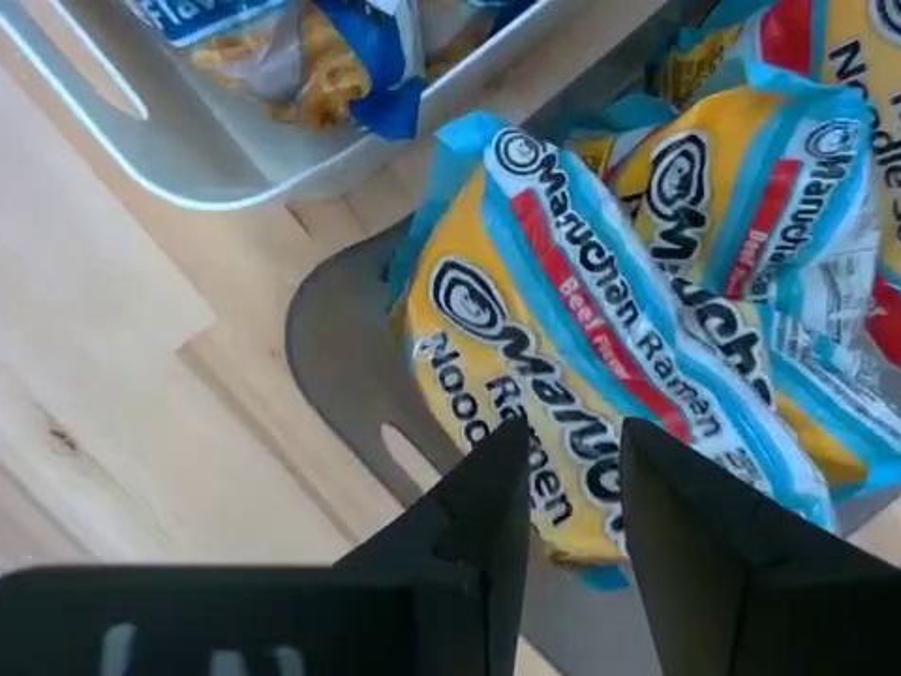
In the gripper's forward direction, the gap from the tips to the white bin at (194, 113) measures 0.13 m.
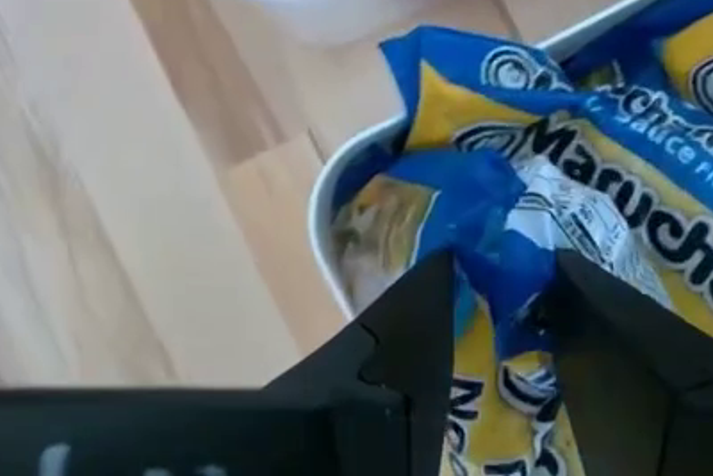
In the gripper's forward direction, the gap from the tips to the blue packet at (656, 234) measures 0.02 m.
